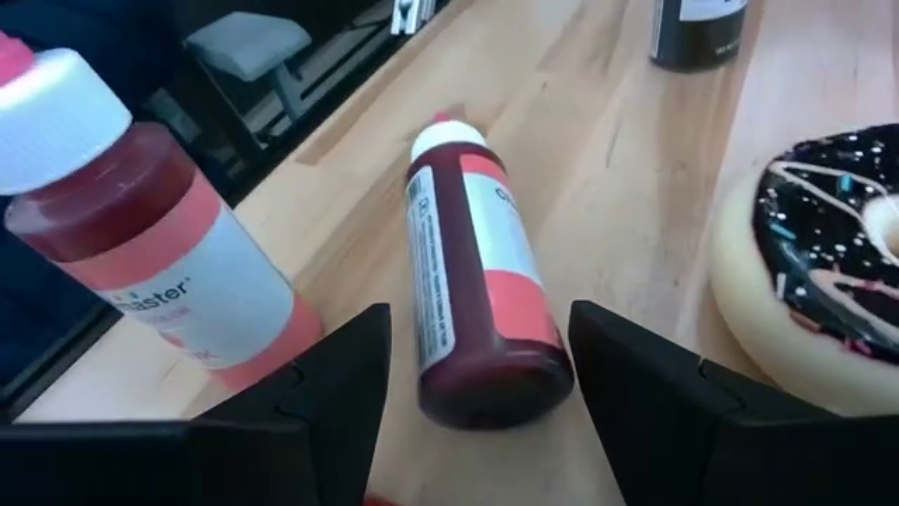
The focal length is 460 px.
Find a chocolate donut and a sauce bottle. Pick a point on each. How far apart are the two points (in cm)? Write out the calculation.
Chocolate donut: at (822, 210), depth ≈ 9.4 cm
Sauce bottle: at (117, 208), depth ≈ 8.5 cm
Difference in the image plane ≈ 14.0 cm
Depth difference = 9.4 − 8.5 = 0.9 cm
Distance = √(difference in the image plane² + depth difference²) = √(14.0² + 0.9²) = 14.0 cm
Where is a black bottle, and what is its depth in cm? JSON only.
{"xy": [697, 30], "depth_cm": 17.4}
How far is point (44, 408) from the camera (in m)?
0.157
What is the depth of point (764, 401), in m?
0.062
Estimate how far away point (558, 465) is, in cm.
10.3
